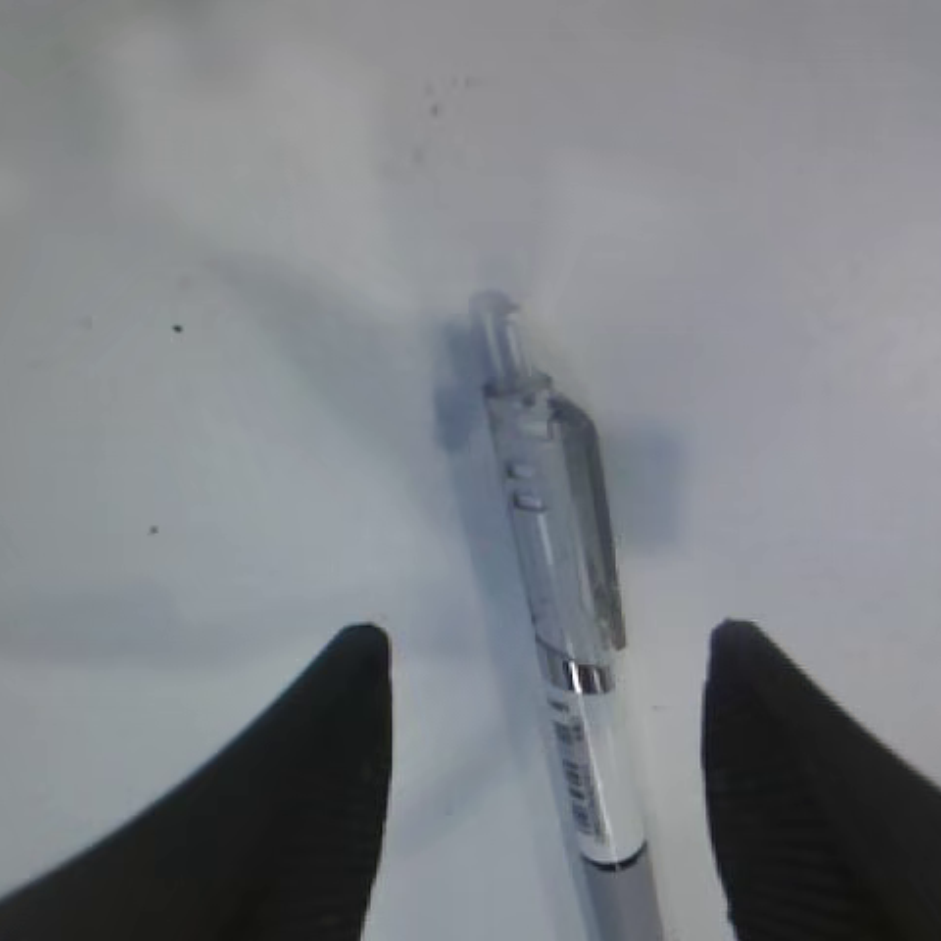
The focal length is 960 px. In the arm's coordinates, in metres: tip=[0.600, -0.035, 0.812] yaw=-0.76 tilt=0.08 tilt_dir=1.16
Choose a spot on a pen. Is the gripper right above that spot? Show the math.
Pen: at (545, 442)
Spot straight below the gripper: (553, 588)
Gap right in the image ≈ -0.002 m
Gap up in the image ≈ 0.023 m
Image right, in the arm's axes = (cos(yaw), sin(yaw)) = (cos(-0.76), sin(-0.76)) = (0.725, -0.689)
Image up, in the arm's axes = (-sin(yaw), cos(yaw)) = (0.689, 0.725)
Move = gap right × image right + gap up × image up = -0.002 × (0.725, -0.689) + 0.023 × (0.689, 0.725) = (0.014, 0.018) m
Goal = tip + move = (0.600, -0.035) + (0.014, 0.018) = (0.614, -0.017) m
Distance to move = √(0.014² + 0.018²) = 0.023 m
Lined up (within 0.02 m)? 0.023 ≥ 0.02, so no
